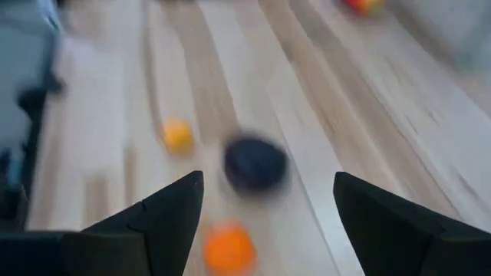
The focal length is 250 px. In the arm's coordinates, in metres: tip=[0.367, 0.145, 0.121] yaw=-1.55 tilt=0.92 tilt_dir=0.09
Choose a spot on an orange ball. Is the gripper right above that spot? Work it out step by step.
Orange ball: pixel (229, 250)
Spot straight below the gripper: (272, 239)
Error right in the picture ≈ -0.033 m
Error up in the picture ≈ -0.012 m
Picture right, in the arm's axes = (cos(yaw), sin(yaw)) = (cos(-1.55), sin(-1.55)) = (0.021, -1.000)
Picture up, in the arm's axes = (-sin(yaw), cos(yaw)) = (1.000, 0.021)
Move = error right × picture right + error up × picture up = -0.033 × (0.021, -1.000) + (-0.012) × (1.000, 0.021) = (-0.013, 0.033) m
Goal = tip + move = (0.367, 0.145) + (-0.013, 0.033) = (0.354, 0.178) m
Length of the move = √((-0.013)² + 0.033²) = 0.035 m
Lined up (within 0.02 m)? 0.035 ≥ 0.02, so no
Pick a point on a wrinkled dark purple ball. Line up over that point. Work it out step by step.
Wrinkled dark purple ball: pixel (255, 160)
Spot straight below the gripper: (272, 239)
Error right in the picture ≈ -0.011 m
Error up in the picture ≈ 0.050 m
Picture right, in the arm's axes = (cos(yaw), sin(yaw)) = (cos(-1.55), sin(-1.55)) = (0.021, -1.000)
Picture up, in the arm's axes = (-sin(yaw), cos(yaw)) = (1.000, 0.021)
Move = error right × picture right + error up × picture up = -0.011 × (0.021, -1.000) + 0.050 × (1.000, 0.021) = (0.050, 0.012) m
Goal = tip + move = (0.367, 0.145) + (0.050, 0.012) = (0.417, 0.157) m
Length of the move = √(0.050² + 0.012²) = 0.051 m
Lined up already (within 0.02 m)? 0.051 ≥ 0.02, so no
